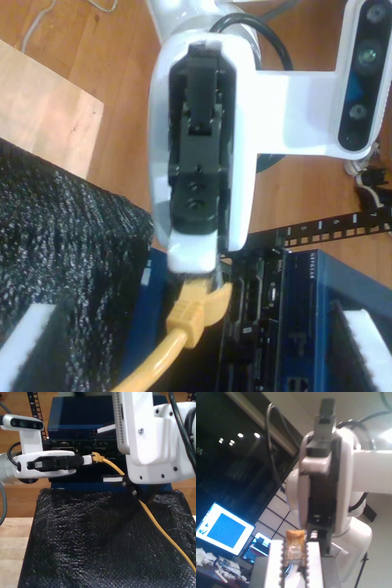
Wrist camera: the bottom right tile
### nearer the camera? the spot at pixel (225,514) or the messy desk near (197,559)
messy desk near (197,559)

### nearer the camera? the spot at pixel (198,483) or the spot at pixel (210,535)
spot at pixel (210,535)

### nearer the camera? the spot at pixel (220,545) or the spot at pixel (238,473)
spot at pixel (220,545)

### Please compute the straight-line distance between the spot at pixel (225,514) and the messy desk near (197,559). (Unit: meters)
0.5

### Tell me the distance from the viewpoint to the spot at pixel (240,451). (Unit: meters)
3.0

